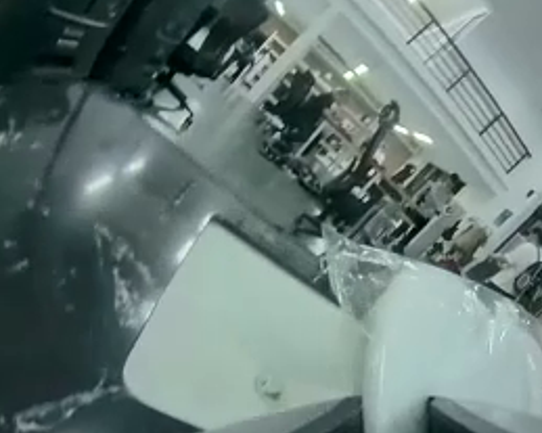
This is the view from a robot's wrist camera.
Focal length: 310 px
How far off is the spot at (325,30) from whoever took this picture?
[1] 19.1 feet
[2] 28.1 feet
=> [1] 19.1 feet
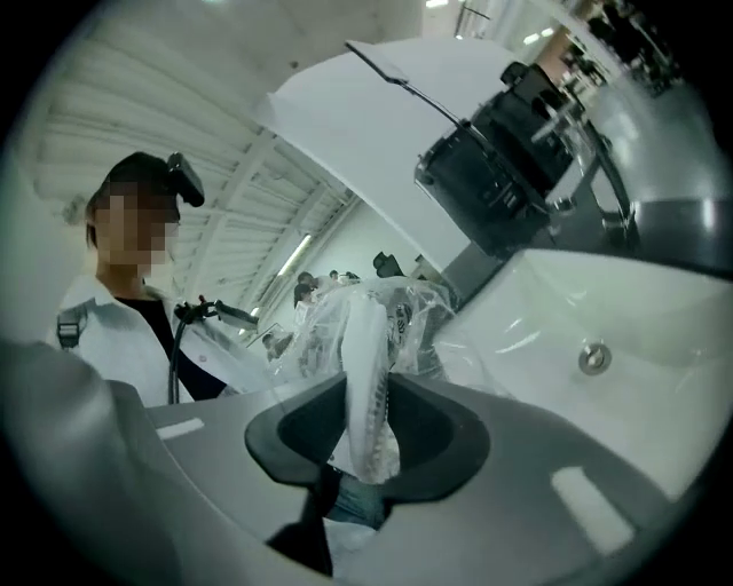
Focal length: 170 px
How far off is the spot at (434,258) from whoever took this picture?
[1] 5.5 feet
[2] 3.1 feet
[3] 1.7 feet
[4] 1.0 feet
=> [2] 3.1 feet
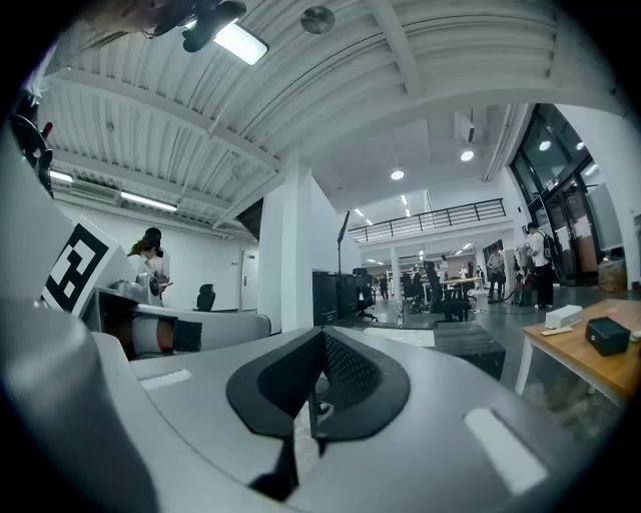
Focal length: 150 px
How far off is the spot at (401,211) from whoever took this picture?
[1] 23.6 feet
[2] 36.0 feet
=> [1] 23.6 feet
